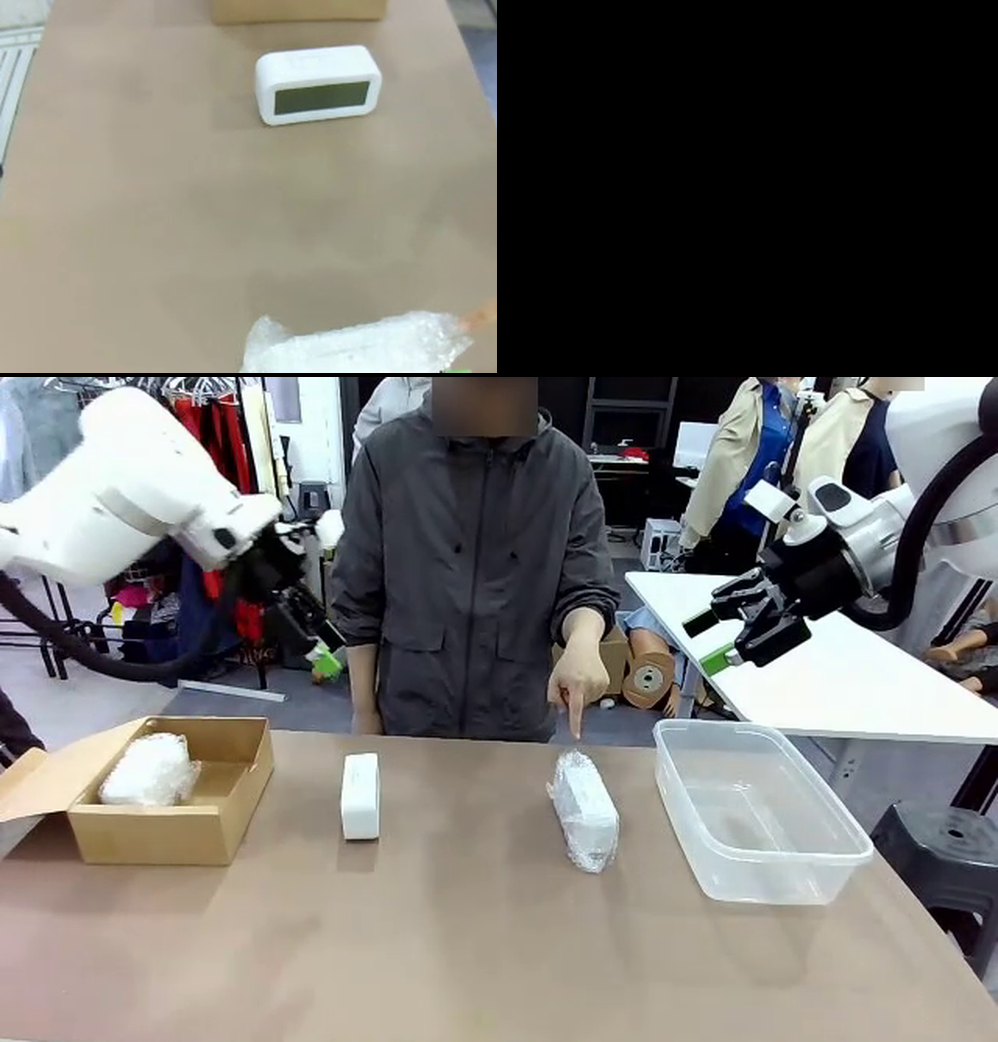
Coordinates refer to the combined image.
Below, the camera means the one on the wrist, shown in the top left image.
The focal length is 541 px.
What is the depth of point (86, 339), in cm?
48.0
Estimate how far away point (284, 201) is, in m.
0.564
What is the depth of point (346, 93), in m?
0.591
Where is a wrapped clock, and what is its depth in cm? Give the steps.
Pixel: (349, 366)
Edge pixels: (239, 372), (451, 363)
Size in the image = √((451 - 239)² + (372 - 363)²) = 212 px
Real size ≈ 17.0 cm
Distance from the camera = focal length · real size / size in the image = 541 · 17.0 / 212 = 43.4 cm
